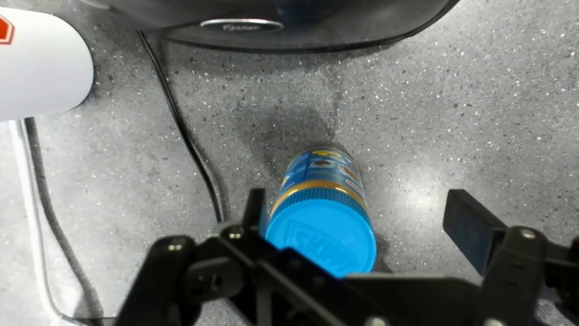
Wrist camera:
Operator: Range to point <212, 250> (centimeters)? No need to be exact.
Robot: 11 centimeters
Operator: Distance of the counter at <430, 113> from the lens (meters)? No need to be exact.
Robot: 0.31 meters
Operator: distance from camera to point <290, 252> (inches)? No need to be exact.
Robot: 4 inches
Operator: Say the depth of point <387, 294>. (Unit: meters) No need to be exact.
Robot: 0.09 meters
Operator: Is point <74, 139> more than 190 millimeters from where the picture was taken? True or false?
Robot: True
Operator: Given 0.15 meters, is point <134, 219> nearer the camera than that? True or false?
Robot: False
